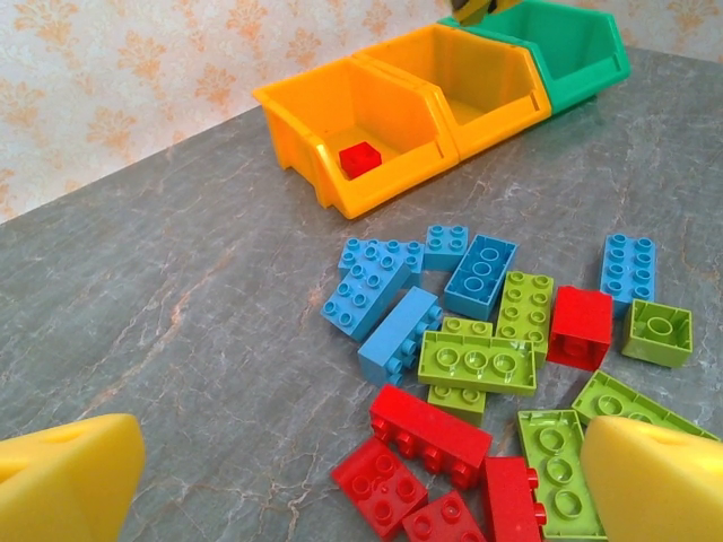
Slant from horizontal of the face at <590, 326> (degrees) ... 1
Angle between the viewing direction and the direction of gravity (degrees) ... 45
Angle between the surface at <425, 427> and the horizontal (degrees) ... 3
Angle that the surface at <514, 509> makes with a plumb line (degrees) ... 89
